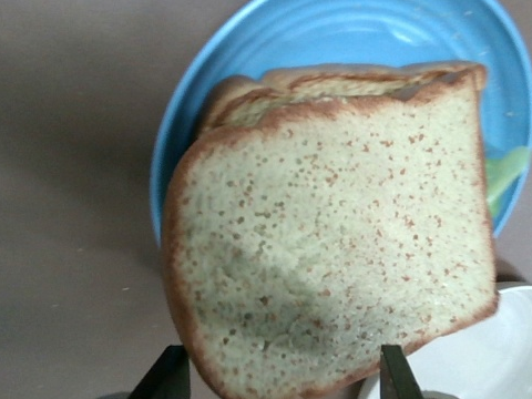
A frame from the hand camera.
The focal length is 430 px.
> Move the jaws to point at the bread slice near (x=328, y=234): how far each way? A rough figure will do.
right 17 mm and up 50 mm
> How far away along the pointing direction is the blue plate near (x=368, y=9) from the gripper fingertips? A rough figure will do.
~32 mm
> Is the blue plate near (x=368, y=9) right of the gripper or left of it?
right
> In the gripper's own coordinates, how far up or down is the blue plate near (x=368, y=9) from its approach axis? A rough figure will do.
up 142 mm
